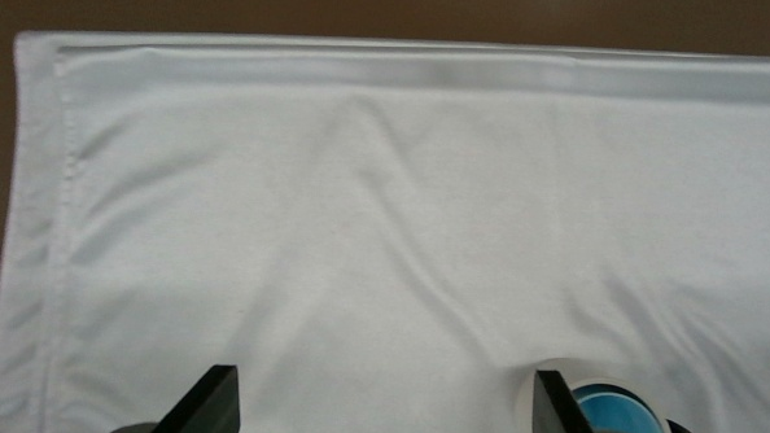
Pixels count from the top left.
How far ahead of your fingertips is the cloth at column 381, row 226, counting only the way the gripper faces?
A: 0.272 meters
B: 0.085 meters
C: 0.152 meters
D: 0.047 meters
A: 0.272 meters
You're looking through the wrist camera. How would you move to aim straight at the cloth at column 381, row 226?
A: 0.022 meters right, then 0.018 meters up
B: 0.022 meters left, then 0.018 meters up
B: 0.022 meters left, then 0.018 meters up
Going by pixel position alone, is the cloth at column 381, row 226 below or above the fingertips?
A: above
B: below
A: above
